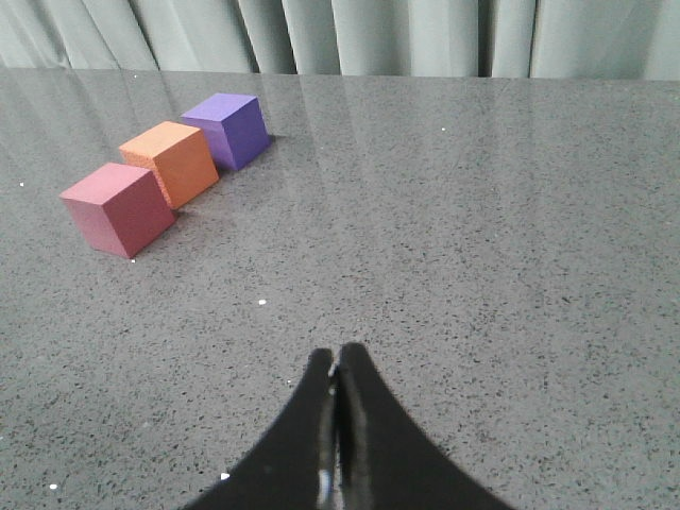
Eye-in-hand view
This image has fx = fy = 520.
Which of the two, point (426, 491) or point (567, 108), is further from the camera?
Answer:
Point (567, 108).
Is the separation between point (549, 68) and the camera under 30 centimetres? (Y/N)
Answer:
N.
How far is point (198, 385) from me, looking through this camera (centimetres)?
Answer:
34.4 centimetres.
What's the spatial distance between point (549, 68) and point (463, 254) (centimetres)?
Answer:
33.1 centimetres.
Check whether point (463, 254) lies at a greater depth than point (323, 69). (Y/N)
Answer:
N.
